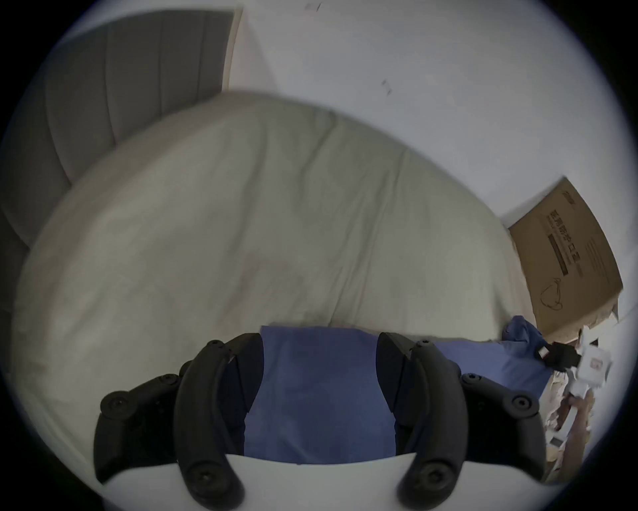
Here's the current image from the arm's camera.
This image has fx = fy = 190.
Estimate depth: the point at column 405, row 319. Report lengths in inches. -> Roughly 7.3 in from the viewpoint.
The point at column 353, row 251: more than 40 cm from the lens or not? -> Nope.
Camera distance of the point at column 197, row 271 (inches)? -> Somewhere near 5.9 in.
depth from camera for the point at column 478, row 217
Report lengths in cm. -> It's about 41.2 cm away.
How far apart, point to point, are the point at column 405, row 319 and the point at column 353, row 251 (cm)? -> 9.6 cm or so.
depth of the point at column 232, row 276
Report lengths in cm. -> About 15.8 cm from the camera.
